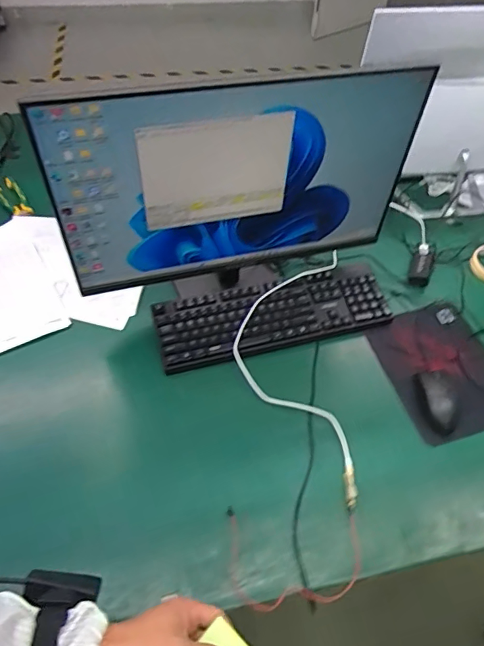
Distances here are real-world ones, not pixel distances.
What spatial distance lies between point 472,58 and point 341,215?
408 millimetres

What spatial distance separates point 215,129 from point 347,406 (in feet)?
1.592

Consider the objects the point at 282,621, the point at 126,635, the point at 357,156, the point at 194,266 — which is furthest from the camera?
the point at 282,621

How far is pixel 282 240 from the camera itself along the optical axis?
82.1cm

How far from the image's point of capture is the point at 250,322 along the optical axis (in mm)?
857

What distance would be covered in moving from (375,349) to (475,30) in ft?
1.912

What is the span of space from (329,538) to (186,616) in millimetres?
276

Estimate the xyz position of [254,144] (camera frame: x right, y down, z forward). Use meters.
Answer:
(0.018, -0.250, 0.656)

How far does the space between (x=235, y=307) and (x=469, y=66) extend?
0.639 m

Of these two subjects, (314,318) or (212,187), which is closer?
(212,187)

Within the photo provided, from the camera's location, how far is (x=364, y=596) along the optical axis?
122.2 cm

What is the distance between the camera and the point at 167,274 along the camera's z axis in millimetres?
802

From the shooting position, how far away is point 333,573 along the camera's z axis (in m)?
0.632

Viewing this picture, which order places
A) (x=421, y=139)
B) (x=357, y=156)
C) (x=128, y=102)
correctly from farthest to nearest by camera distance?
(x=421, y=139) → (x=357, y=156) → (x=128, y=102)

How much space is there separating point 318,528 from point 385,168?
0.563 metres

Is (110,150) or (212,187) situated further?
(212,187)

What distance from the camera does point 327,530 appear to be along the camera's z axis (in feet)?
2.175

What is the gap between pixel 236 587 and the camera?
61.2cm

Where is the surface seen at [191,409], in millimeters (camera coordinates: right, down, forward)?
(-84, 144, 783)

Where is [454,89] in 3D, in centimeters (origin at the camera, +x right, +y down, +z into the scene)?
(42.6, -46.9, 94.2)

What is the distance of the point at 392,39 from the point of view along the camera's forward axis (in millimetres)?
823

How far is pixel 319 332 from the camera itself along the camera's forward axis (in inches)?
34.05

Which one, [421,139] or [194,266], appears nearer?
[194,266]
